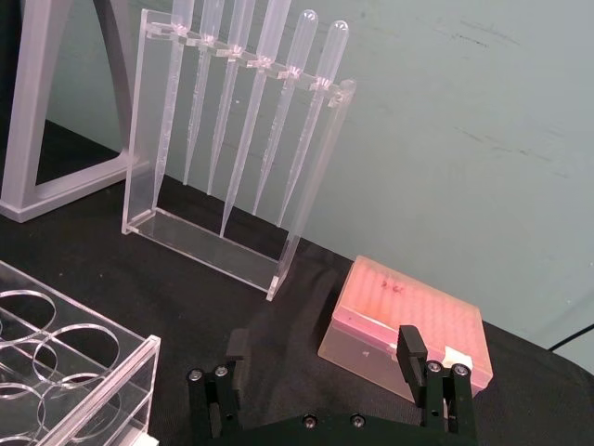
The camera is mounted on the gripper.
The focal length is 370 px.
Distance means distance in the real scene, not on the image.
> What distance is there between pixel (x=216, y=353) and pixel (x=400, y=400)?
14.4 cm
> Please tell me whether pixel (x=222, y=133) or pixel (x=404, y=65) is farther from the camera.
pixel (x=404, y=65)
> What's the camera depth reading for pixel (x=400, y=400)?
27.7 cm
> Work out how far pixel (x=335, y=102) is from the camera's viewpoint.
25.2 cm
> quick check: pixel (x=333, y=300) or pixel (x=216, y=353) closer to cam?
pixel (x=216, y=353)
> how far away is pixel (x=199, y=327) from the camera in this shot
27.7 cm
